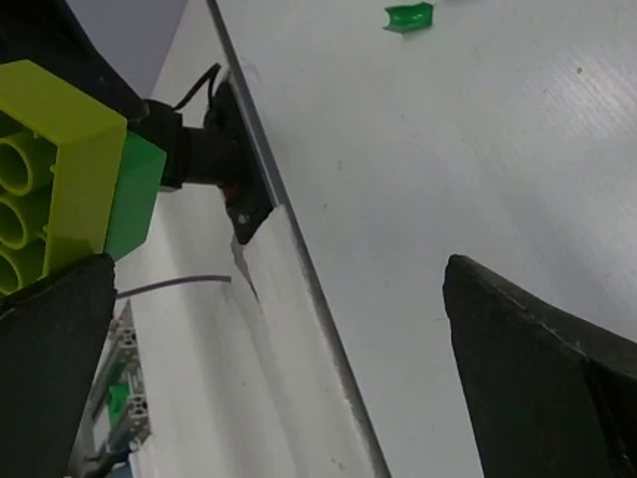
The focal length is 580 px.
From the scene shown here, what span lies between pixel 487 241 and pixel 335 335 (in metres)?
0.18

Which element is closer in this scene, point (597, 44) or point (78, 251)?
point (78, 251)

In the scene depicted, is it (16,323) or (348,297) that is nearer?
(16,323)

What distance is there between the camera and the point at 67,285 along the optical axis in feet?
0.39

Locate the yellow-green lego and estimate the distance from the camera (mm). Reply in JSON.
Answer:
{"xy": [34, 182], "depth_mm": 118}

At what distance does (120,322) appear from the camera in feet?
3.37

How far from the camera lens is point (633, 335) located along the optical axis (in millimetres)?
288

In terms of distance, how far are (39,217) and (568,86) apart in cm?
28.5

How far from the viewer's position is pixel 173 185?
584mm

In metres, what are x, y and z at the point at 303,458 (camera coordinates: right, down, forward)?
(-0.014, 0.194, 0.531)

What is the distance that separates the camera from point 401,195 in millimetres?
429

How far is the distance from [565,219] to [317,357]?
26.2 cm

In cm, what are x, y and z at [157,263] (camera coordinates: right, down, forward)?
(-25.6, 3.8, 91.2)

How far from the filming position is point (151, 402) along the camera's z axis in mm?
914

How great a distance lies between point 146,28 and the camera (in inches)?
32.08

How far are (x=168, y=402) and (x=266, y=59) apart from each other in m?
0.52

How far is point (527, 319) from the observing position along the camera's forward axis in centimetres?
10.0

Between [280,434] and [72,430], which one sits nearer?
[72,430]
